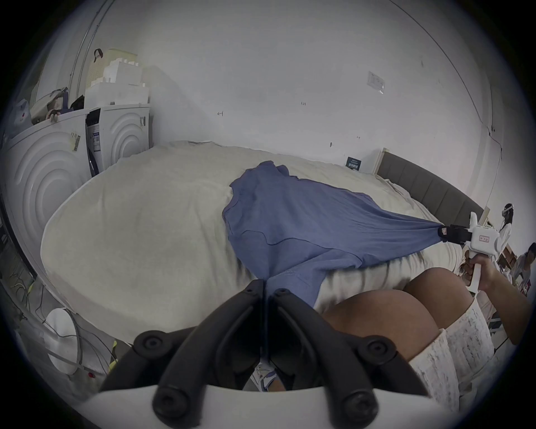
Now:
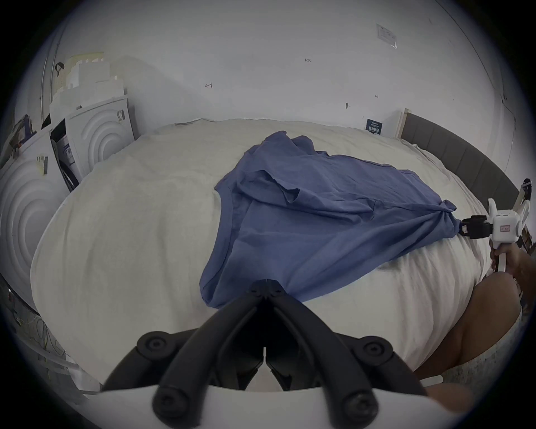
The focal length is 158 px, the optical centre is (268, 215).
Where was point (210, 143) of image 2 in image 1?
[220, 163]
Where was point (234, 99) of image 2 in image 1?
[239, 129]
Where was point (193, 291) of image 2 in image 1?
[217, 234]
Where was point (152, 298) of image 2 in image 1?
[192, 236]
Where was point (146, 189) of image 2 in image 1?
[179, 185]
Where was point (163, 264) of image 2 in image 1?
[199, 222]
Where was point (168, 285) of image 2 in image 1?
[203, 231]
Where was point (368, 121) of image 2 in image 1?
[349, 158]
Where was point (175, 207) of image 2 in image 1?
[203, 198]
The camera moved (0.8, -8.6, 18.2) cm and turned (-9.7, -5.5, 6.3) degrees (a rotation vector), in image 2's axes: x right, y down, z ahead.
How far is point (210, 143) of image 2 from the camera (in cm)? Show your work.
In image 1: (220, 163)
Lens distortion: too large to triangulate
Depth by eye ≈ 45.8 cm
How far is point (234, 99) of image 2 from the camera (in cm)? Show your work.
In image 1: (239, 129)
Lens distortion: too large to triangulate
Depth by eye ≈ 83.6 cm
